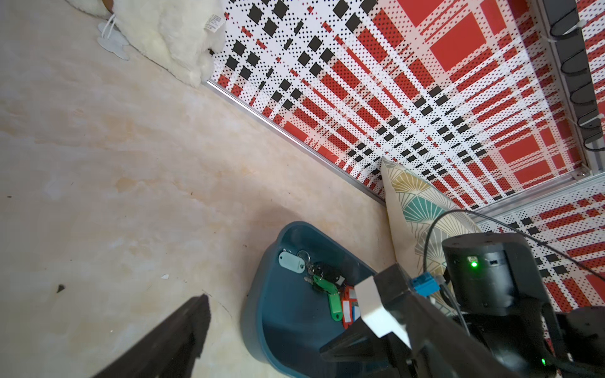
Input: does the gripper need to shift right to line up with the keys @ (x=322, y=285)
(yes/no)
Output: Yes.
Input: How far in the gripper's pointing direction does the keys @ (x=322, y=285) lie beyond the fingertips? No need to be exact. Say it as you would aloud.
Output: Eighteen centimetres.
